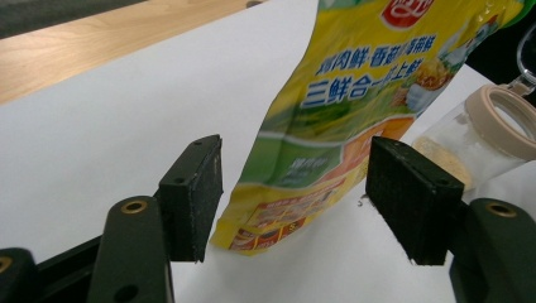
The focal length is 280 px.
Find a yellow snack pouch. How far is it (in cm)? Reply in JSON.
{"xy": [311, 154], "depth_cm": 11.8}
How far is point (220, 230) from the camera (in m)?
0.17
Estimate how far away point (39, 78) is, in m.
0.25
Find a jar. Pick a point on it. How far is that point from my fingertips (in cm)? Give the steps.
Where the fingertips would meet: pixel (292, 156), depth ≈ 11.2 cm
Jar: pixel (479, 143), depth ≈ 24.9 cm
Forward = object depth − fingertip depth = 24.9 − 11.2 = 13.7 cm
Right of the fingertips ≈ 18.4 cm
Down from the fingertips ≈ -1.0 cm
Total distance = √(forward² + right² + down²) = √(13.7² + 18.4² + (-1.0)²) = 23.0 cm
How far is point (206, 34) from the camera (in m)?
0.32
